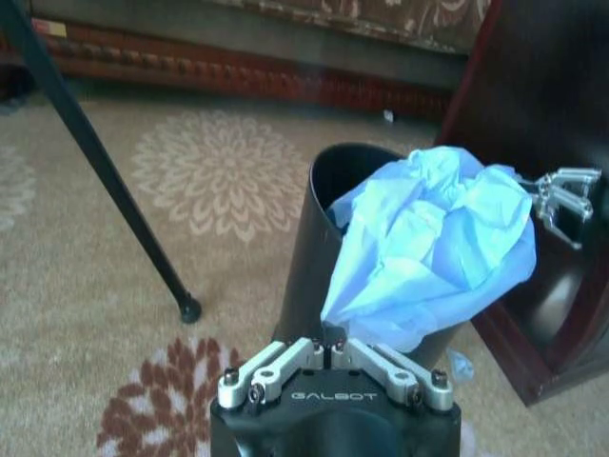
Question: Find the distance between the bin @ 319,257 and the camera. Roughly is fine.
Answer: ~34 cm.

Question: Give the depth of point 95,129 relative to the camera. Roughly is fine.
Answer: ~74 cm.

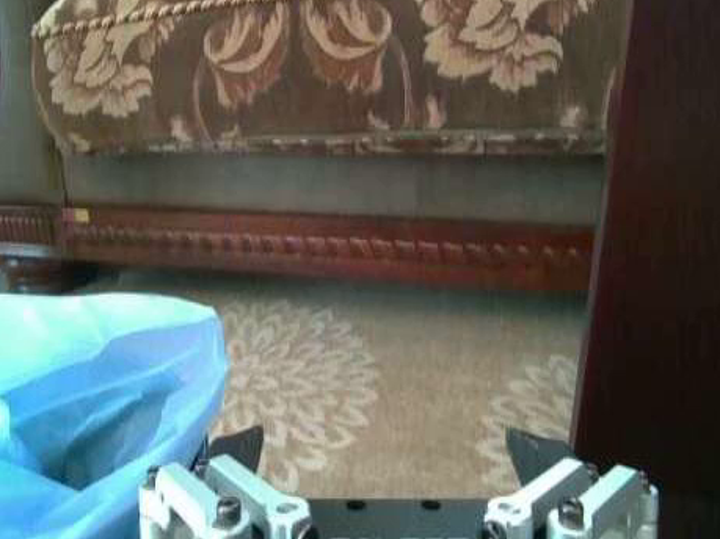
Question: Find the distance between point 654,182 and the camera. Roughly is fine.
Answer: ~44 cm.

Question: Give the depth of point 118,80 relative to the camera. Roughly is fine.
Answer: ~79 cm.

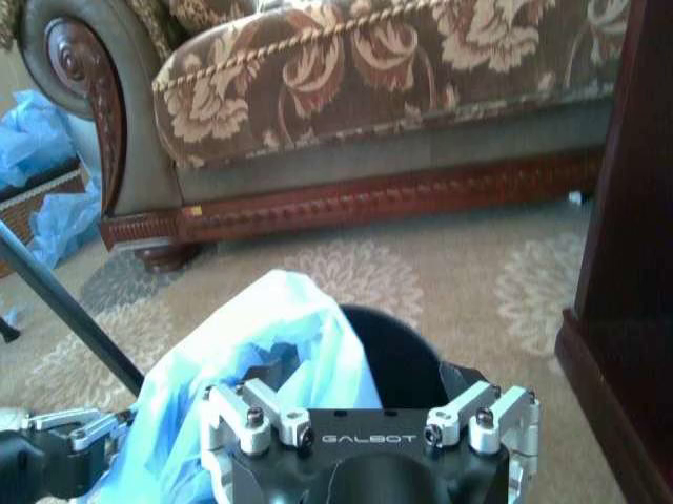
Question: Find the distance between point 179,135 and the camera. Roughly is fine.
Answer: ~78 cm.

Question: Give the depth of point 613,338 relative to the camera. Roughly is fine.
Answer: ~53 cm.

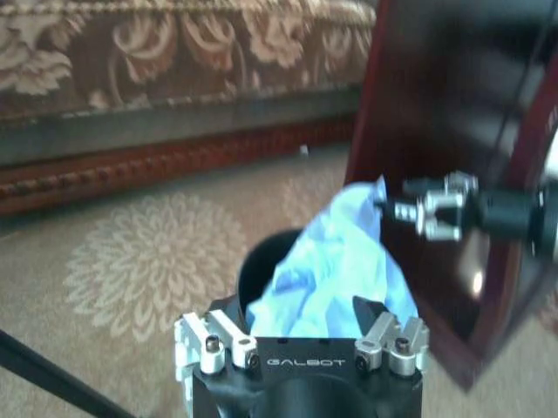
Question: Find the distance between point 348,378 and the camera. Roughly is fine.
Answer: ~12 cm.

Question: Give the depth of the bin @ 261,261 relative to the camera. Roughly is fine.
Answer: ~43 cm.

